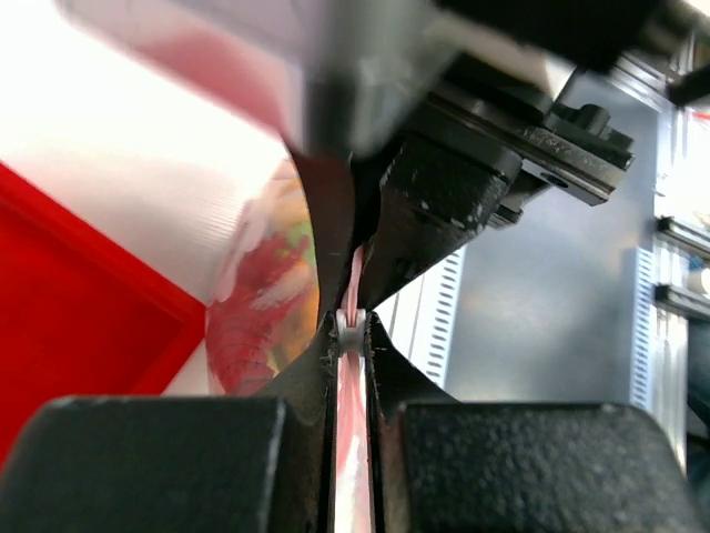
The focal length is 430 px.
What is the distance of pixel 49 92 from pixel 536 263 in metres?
0.621

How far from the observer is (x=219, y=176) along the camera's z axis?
1.553 feet

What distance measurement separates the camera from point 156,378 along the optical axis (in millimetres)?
398

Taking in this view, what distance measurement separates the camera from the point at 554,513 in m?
0.029

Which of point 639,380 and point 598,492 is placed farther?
point 639,380

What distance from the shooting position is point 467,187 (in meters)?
0.117

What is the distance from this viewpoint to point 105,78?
0.444m

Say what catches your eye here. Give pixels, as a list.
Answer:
- pinkish-red zipper [351, 444]

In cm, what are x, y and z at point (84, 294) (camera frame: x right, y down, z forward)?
(-25.7, 2.3, 40.3)

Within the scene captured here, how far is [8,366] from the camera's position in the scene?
0.373 meters

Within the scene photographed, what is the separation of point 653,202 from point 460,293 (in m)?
0.451

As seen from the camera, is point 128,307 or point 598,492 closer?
point 598,492

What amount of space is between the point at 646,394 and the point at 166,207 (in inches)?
28.86

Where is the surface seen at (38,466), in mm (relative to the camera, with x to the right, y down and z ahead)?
(-23, 14, 31)

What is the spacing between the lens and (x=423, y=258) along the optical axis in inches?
5.07

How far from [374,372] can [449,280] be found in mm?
487

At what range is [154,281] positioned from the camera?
0.361 meters

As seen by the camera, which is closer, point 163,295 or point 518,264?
point 163,295
